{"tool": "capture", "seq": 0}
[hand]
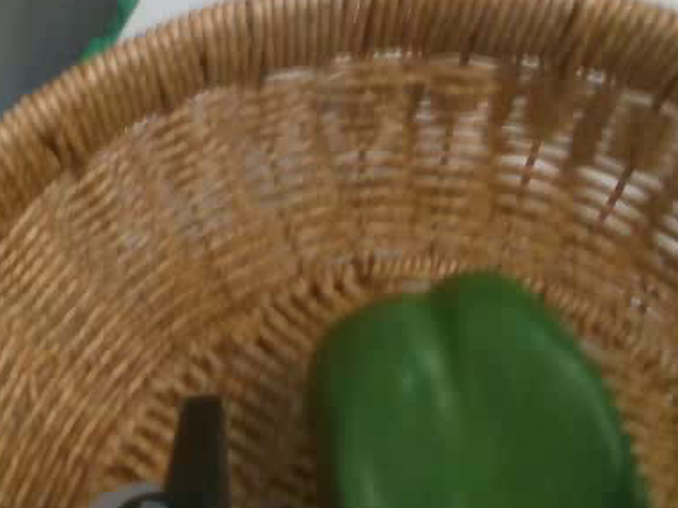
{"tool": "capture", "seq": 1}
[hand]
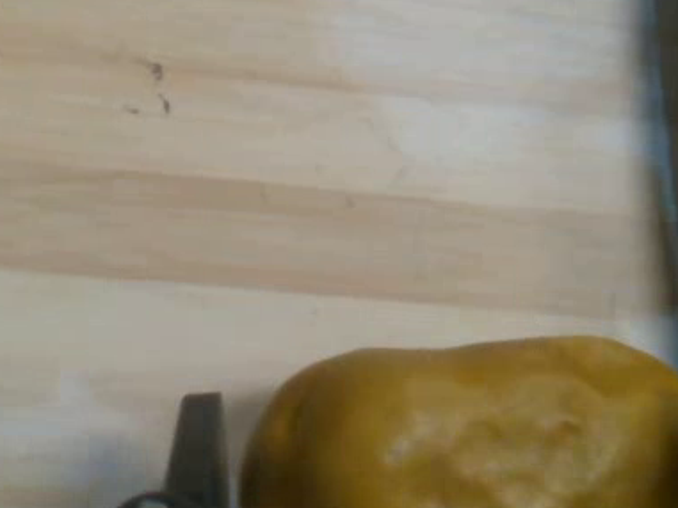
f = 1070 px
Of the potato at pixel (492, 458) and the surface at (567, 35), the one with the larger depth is the surface at (567, 35).
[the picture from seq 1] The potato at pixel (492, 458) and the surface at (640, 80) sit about 13cm from each other.
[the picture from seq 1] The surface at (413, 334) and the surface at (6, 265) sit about 9cm from each other.
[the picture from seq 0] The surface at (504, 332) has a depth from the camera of 23cm.
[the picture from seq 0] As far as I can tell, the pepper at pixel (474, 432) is 22cm from the camera.
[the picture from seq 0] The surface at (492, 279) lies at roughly 24cm from the camera.
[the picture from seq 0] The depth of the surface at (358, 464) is 22cm.
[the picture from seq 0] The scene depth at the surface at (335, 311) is 29cm.
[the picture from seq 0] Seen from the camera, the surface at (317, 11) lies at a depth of 27cm.
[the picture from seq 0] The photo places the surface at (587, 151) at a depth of 29cm.
